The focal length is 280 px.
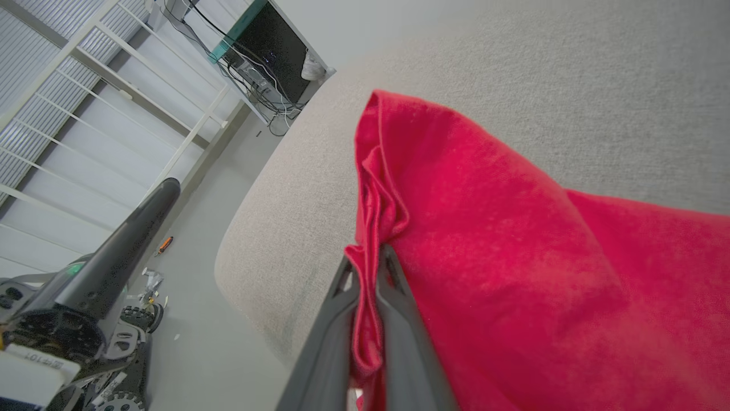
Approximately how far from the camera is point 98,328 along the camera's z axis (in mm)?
143

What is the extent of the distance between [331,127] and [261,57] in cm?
109.0

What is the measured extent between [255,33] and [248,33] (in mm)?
30

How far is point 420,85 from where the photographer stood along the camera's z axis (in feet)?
1.198

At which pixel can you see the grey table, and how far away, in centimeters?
(570,85), 21.8 centimeters

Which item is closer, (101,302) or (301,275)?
(101,302)

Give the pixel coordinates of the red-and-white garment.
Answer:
(485,228)

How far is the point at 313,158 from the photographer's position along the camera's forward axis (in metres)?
0.426

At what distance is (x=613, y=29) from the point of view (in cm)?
23.0

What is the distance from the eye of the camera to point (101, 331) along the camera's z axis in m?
0.144

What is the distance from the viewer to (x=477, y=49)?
1.110ft

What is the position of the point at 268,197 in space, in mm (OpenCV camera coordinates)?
(-156, -11, 458)

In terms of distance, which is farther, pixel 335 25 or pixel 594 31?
pixel 335 25

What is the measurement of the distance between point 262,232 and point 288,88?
1182 mm

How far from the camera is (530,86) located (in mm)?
244

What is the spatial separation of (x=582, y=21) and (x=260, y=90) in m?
1.465

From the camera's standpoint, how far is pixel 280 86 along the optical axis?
1.369m

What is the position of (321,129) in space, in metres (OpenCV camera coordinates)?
(-0.072, -0.125, 0.472)

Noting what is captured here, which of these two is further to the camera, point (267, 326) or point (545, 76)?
point (267, 326)
